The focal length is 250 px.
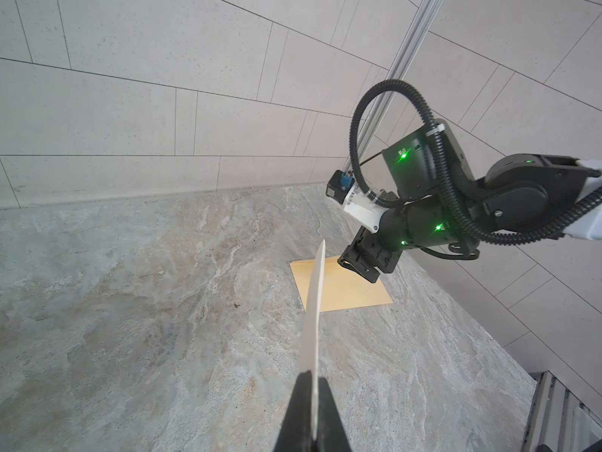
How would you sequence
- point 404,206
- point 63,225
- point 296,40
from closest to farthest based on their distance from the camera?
point 404,206 → point 63,225 → point 296,40

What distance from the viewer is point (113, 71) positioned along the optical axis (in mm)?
402

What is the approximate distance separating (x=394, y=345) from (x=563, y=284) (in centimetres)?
40.9

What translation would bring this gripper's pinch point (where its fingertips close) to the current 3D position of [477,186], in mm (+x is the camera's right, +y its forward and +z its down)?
(174, 157, -92)

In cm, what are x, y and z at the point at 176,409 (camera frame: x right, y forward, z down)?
(-14.7, 29.3, 20.4)

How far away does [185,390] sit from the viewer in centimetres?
30.9

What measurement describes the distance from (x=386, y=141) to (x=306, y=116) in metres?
0.285

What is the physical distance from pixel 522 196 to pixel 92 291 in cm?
51.6

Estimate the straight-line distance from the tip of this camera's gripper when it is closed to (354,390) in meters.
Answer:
0.353

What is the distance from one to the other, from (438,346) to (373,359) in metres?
0.174

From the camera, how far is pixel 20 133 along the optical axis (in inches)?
15.06

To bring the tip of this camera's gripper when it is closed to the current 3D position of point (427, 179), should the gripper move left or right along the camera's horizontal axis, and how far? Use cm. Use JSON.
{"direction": "right", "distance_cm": 13.3}

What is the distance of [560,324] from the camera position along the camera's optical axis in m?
0.536

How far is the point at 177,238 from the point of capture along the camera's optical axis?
0.472 meters

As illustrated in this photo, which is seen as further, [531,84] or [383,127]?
[383,127]

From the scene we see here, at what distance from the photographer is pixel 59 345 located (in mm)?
300

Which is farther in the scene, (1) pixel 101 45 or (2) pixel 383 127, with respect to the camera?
(2) pixel 383 127

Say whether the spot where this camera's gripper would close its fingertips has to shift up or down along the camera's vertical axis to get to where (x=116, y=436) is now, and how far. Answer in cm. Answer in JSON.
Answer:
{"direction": "down", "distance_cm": 15.2}

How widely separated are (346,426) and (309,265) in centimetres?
27.3

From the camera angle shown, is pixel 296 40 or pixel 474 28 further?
pixel 474 28

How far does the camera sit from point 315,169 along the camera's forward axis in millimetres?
813

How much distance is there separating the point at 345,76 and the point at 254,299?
1.814 feet

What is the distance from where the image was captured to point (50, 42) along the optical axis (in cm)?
35.1

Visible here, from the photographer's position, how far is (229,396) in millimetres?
320

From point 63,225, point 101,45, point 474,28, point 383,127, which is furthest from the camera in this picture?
point 383,127

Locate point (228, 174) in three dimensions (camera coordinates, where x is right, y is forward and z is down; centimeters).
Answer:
(-18.0, 63.8, -11.6)

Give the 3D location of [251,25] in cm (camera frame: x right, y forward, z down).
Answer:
(-8.6, 47.0, -33.0)
